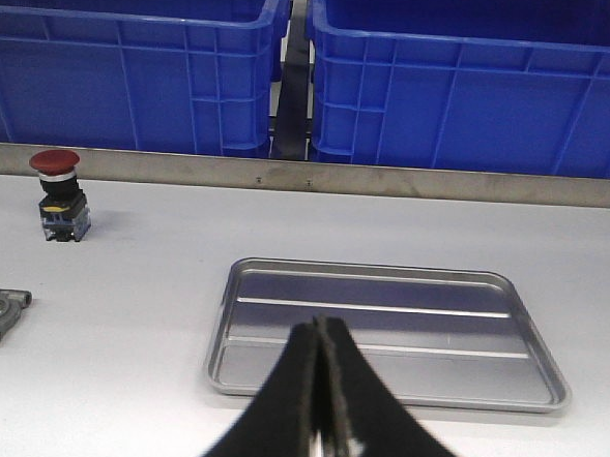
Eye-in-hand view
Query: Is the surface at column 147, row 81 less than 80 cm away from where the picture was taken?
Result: yes
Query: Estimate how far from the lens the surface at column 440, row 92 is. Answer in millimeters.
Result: 523 mm
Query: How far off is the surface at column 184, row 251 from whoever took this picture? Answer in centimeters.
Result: 46.4 cm
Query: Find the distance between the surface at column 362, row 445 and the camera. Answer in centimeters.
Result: 6.9 cm
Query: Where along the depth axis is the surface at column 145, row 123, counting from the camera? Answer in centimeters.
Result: 55.5 cm
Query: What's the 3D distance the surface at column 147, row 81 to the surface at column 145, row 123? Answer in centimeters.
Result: 4.9 cm
